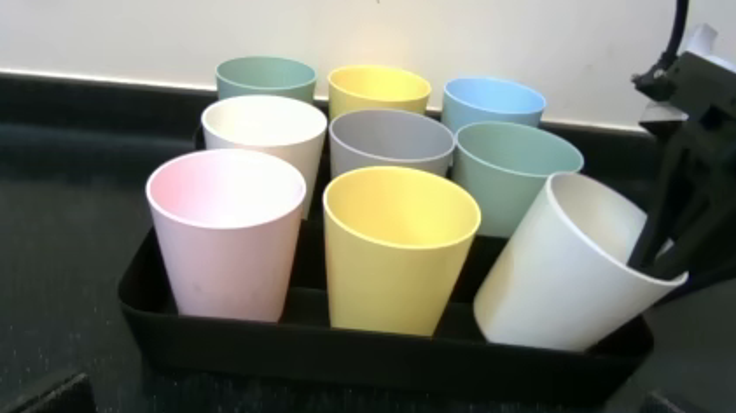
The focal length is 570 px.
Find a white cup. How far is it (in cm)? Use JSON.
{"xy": [567, 266], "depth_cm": 24.6}
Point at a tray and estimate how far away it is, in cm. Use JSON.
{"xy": [364, 361], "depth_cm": 27.7}
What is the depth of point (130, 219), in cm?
40.7
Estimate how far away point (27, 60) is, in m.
0.50
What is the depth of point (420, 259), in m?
0.25
